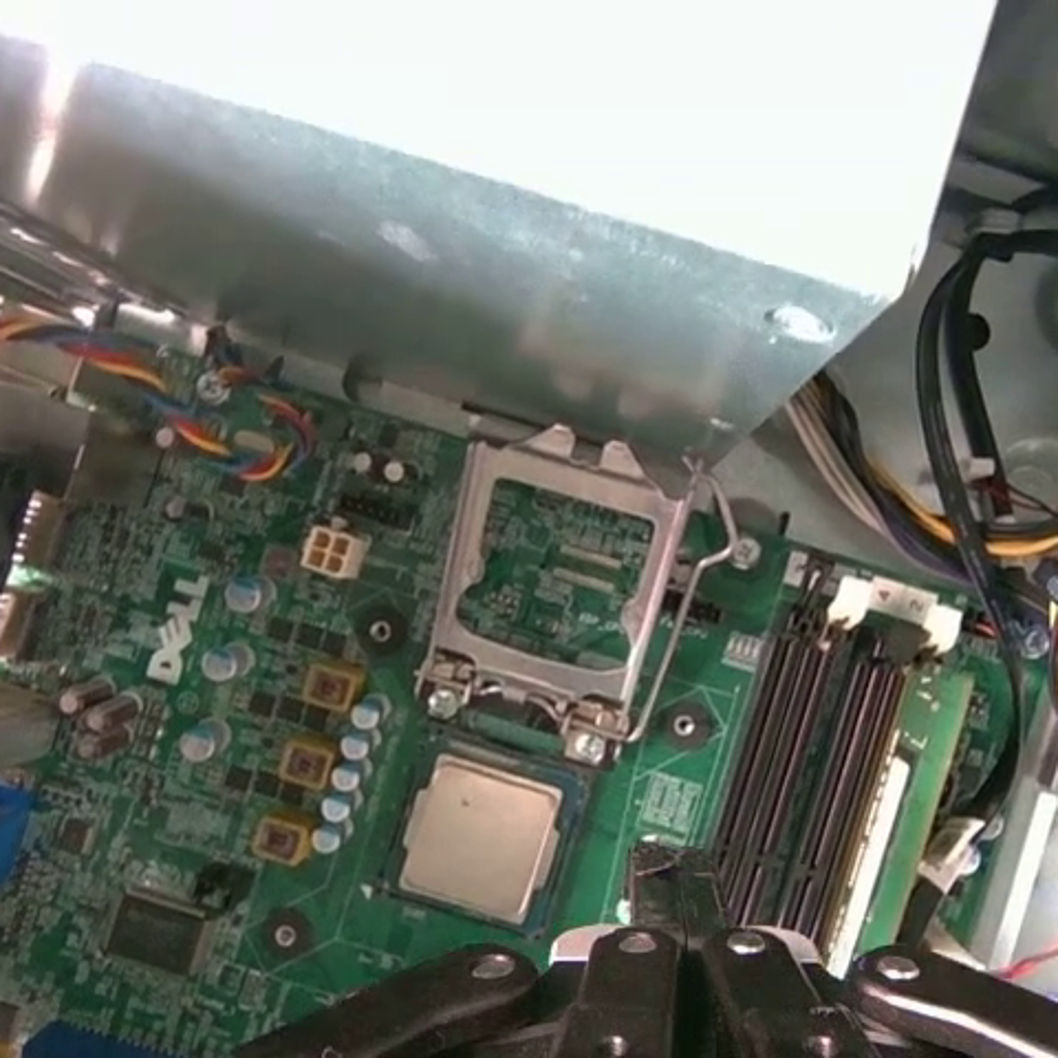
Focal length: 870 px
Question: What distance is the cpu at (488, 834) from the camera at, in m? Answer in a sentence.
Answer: From the lens, the cpu at (488, 834) is about 0.201 m away.

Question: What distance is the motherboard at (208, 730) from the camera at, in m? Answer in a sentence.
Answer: From the lens, the motherboard at (208, 730) is about 0.202 m away.

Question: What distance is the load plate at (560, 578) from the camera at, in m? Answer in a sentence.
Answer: From the lens, the load plate at (560, 578) is about 0.210 m away.

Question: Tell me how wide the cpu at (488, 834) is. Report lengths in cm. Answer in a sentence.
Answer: The cpu at (488, 834) is approximately 3.4 cm in width.

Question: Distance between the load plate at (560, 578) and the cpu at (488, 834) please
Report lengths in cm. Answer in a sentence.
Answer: The load plate at (560, 578) and the cpu at (488, 834) are 6.2 cm apart.

